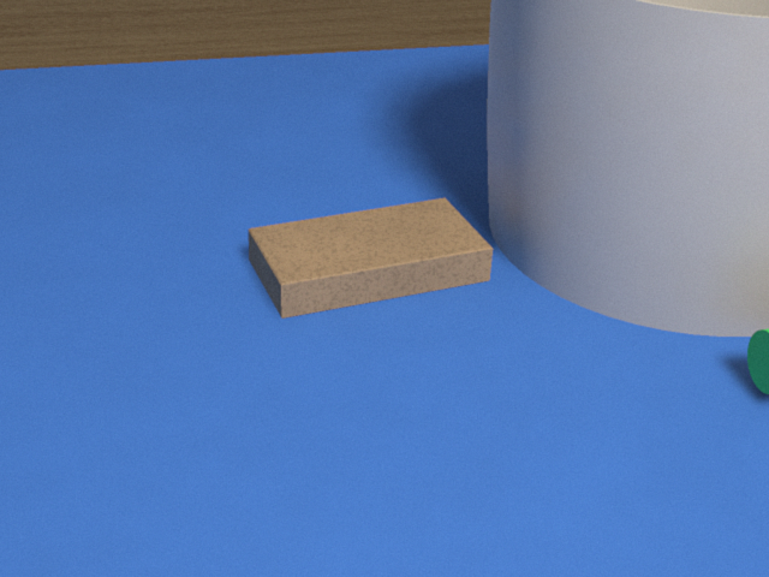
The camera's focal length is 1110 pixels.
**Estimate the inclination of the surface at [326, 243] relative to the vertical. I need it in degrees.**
90 deg

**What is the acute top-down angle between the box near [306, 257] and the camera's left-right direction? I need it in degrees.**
22 deg

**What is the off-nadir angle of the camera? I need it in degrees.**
58 deg

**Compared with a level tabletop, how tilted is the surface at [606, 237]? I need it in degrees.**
85 deg

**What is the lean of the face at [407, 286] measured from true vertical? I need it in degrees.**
0 deg

